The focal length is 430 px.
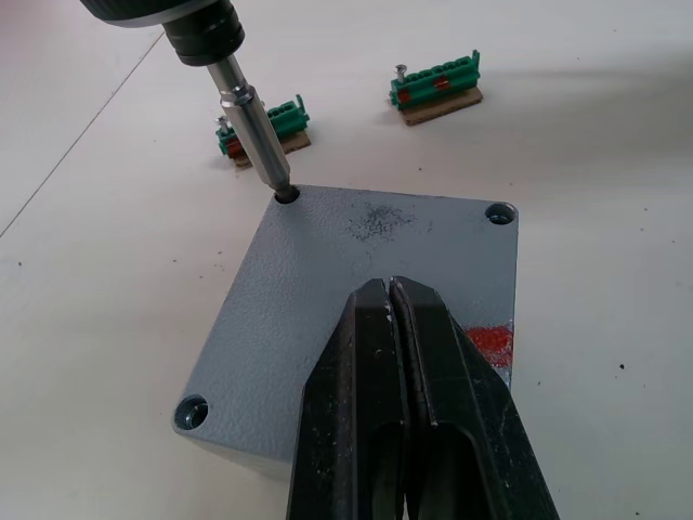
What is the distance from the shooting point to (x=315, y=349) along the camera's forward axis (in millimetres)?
99

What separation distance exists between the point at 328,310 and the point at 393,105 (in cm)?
16.5

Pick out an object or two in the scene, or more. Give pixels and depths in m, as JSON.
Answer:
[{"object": "lid", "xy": [314, 282], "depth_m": 0.110}]

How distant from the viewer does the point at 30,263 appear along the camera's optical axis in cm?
21.0

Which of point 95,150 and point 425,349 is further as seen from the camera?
point 95,150

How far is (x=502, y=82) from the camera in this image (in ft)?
0.766

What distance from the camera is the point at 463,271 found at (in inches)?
4.17

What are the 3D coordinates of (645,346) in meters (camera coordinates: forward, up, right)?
(0.145, -0.030, 0.103)

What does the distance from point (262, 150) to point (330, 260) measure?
0.110 ft

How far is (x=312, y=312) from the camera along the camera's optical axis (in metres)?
0.104

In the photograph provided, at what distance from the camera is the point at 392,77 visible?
249mm

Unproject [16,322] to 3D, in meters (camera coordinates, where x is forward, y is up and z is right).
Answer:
(0.191, -0.029, -0.150)

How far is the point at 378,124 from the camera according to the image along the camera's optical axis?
0.228 meters

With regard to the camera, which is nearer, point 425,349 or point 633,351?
point 425,349

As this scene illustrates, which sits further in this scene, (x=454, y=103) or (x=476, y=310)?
(x=454, y=103)

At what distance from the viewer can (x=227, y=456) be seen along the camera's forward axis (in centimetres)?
10.0

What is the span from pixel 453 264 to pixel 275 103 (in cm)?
18.4

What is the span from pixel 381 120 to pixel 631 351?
157 millimetres
